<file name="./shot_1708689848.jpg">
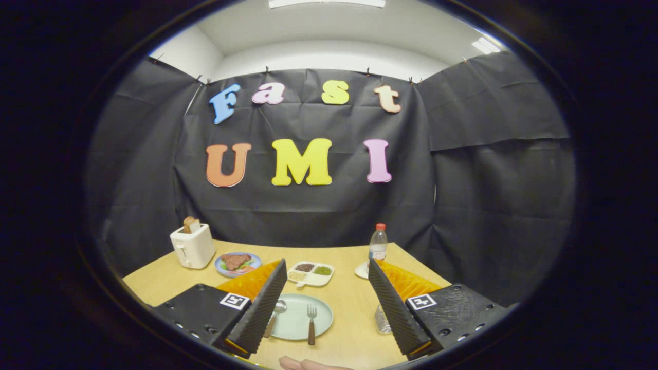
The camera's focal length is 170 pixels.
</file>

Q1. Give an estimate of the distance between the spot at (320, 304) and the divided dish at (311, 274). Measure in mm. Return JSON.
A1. {"estimate_mm": 191}

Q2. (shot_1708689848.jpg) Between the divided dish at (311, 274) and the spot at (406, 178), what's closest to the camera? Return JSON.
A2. {"estimate": "divided dish at (311, 274)"}

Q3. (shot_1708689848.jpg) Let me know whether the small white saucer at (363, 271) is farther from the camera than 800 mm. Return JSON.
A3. {"estimate": false}

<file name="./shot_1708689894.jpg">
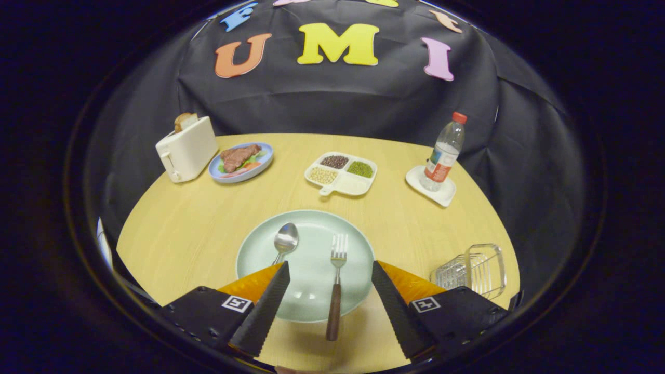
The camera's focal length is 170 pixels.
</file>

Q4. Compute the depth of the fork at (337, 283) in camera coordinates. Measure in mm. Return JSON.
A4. {"estimate_mm": 201}

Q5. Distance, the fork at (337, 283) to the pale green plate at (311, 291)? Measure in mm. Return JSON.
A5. {"estimate_mm": 38}

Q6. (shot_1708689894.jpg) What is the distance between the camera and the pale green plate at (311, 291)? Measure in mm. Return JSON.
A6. {"estimate_mm": 190}

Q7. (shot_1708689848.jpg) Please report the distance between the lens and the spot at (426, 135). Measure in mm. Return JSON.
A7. {"estimate_mm": 982}

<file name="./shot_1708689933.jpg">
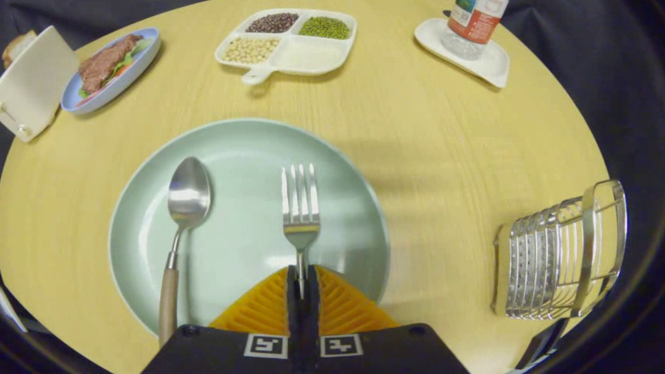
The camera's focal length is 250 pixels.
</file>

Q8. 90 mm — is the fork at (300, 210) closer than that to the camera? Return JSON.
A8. {"estimate": false}

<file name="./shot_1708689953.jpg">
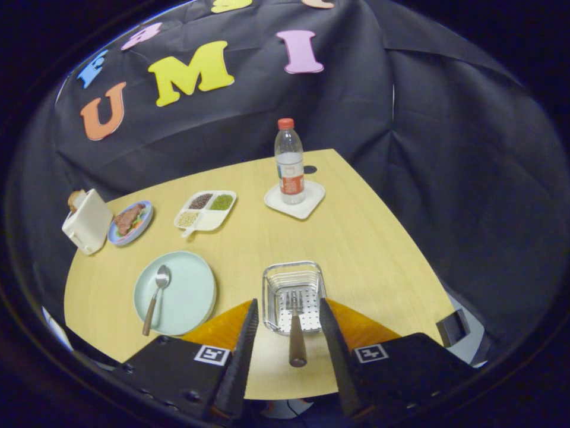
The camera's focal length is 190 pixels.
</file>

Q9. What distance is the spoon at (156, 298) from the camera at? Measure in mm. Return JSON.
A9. {"estimate_mm": 287}

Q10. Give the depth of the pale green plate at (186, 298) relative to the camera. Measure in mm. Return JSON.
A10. {"estimate_mm": 294}

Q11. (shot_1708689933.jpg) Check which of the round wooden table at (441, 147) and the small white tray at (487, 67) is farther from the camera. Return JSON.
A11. {"estimate": "small white tray"}

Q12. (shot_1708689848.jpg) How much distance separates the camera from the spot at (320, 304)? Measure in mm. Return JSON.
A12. {"estimate_mm": 329}

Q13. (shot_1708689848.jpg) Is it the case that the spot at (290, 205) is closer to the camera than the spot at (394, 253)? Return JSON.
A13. {"estimate": false}

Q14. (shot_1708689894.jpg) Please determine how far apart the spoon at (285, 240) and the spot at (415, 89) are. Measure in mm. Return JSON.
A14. {"estimate_mm": 826}

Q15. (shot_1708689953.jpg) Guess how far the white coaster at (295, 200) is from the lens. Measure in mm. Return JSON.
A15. {"estimate_mm": 465}

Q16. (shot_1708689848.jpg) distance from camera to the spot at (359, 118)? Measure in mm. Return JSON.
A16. {"estimate_mm": 972}

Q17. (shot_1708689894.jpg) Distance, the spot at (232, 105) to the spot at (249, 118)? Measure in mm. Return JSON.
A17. {"estimate_mm": 138}

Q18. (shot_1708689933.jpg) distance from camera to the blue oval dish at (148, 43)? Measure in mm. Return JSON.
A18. {"estimate_mm": 235}

